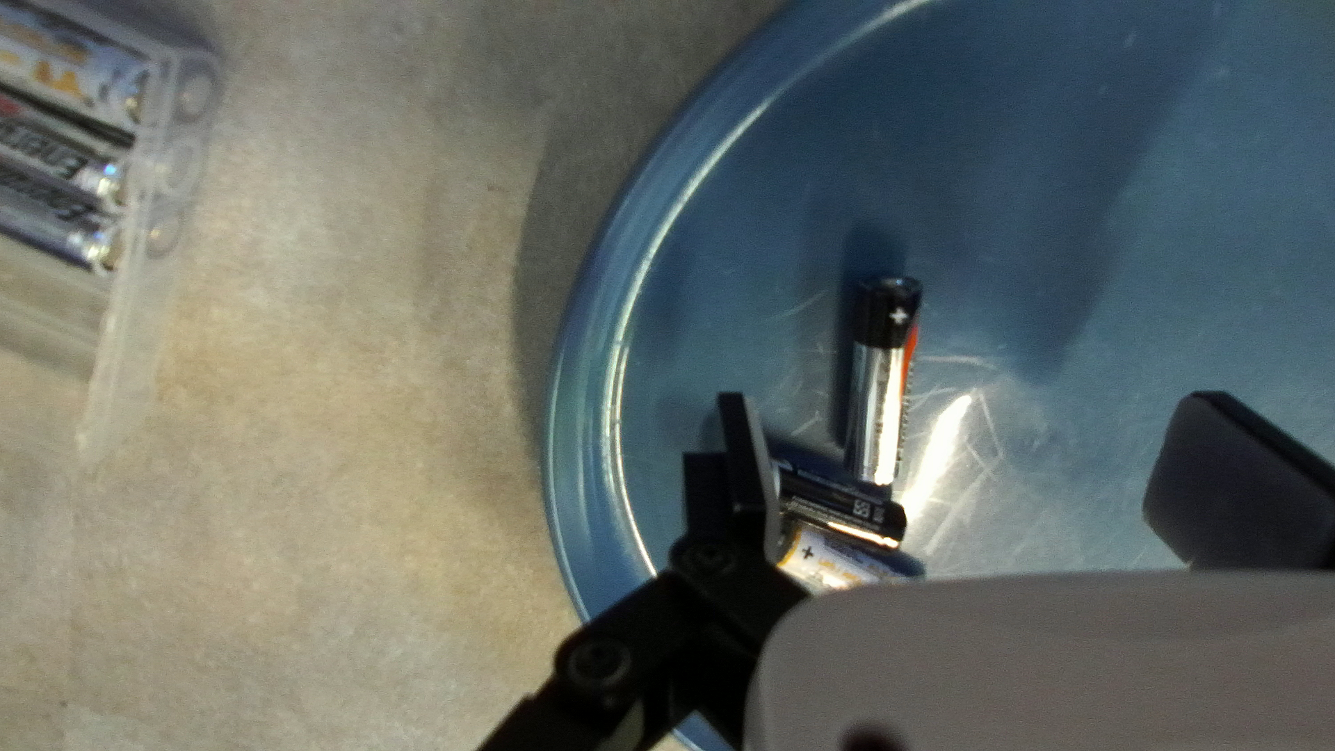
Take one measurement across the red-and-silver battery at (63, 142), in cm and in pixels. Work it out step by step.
Real span ≈ 1.1 cm
Endpoints: (47, 176), (73, 123)
Span in the image = sqrt((73 - 47)^2 + (176 - 123)^2) = 59 px
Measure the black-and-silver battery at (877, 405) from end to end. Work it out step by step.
Real span ≈ 5.1 cm
Endpoints: (869, 482), (891, 278)
Span in the image = sqrt((891 - 869)^2 + (482 - 278)^2) = 205 px
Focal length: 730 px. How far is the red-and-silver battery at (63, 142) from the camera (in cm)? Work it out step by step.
Distance = focal length * real span / span in the image = 730 * 1.1 / 59 = 13.6 cm
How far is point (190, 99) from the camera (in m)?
0.15
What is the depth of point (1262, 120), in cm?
15.6
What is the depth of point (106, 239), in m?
0.14
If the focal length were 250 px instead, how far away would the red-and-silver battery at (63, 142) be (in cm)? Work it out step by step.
Distance = focal length * real span / span in the image = 250 * 1.1 / 59 = 4.7 cm
